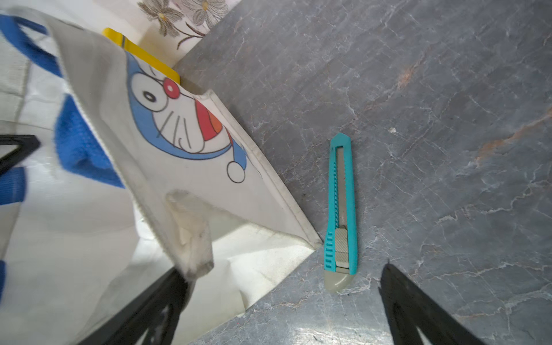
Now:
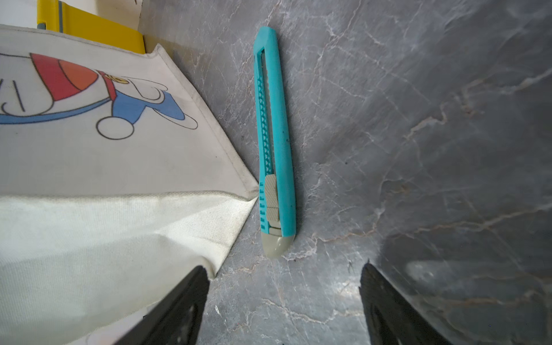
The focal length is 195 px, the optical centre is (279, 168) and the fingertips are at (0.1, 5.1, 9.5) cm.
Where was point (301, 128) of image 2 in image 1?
[363, 202]
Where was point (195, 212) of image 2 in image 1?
[266, 249]
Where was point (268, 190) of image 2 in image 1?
[339, 239]
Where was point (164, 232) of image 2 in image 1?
[232, 260]
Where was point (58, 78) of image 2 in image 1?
[206, 120]
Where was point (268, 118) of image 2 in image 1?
[339, 189]
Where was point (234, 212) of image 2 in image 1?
[293, 255]
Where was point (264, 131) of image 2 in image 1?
[336, 197]
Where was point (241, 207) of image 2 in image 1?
[300, 253]
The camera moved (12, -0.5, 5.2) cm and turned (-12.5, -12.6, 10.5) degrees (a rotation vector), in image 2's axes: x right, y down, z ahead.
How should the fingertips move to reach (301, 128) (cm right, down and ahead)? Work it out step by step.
Match in image 1: (363, 202)
Lens distortion: small
Without the rotation = (363, 202) rotated by (12.5, 12.6, -10.5) degrees = (421, 139)
Parallax in x = 421 - 301 = 120 px
Pixels from centre = 421 - 279 = 142 px
Depth = (focal length * move right - pixels from centre * move ahead) / parallax = (195 * 12 - 142 * 5.2) / 120 = (2340 - 738.4) / 120 = 1601.6 / 120 = 13.3 cm
Right of the camera ~ 1.5 cm
Down from the camera ~ -2.5 cm
From the fingertips = (right, down, depth) - fingertips = (1.5, -2.5, 13.3) - (0.1, 5.1, 9.5) = (1.4, -7.6, 3.8) cm
Is that point where the fingertips would close? no
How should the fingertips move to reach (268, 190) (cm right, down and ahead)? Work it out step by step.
Match in image 1: (339, 239)
Lens distortion: small
Without the rotation = (339, 239) rotated by (12.5, 12.6, -10.5) degrees = (395, 182)
Parallax in x = 395 - 268 = 127 px
Pixels from centre = 395 - 279 = 116 px
Depth = (focal length * move right - pixels from centre * move ahead) / parallax = (195 * 12 - 116 * 5.2) / 127 = (2340 - 603.2) / 127 = 1736.8 / 127 = 13.7 cm
Right of the camera = (x - centre x) * depth / focal length = (268 - 279) * 13.7 / 195 = -0.8 cm
Down from the camera = (y - centre y) * depth / focal length = (190 - 168) * 13.7 / 195 = 1.5 cm
From the fingertips = (right, down, depth) - fingertips = (-0.8, 1.5, 13.7) - (0.1, 5.1, 9.5) = (-0.9, -3.6, 4.2) cm
Is that point where the fingertips would close? no
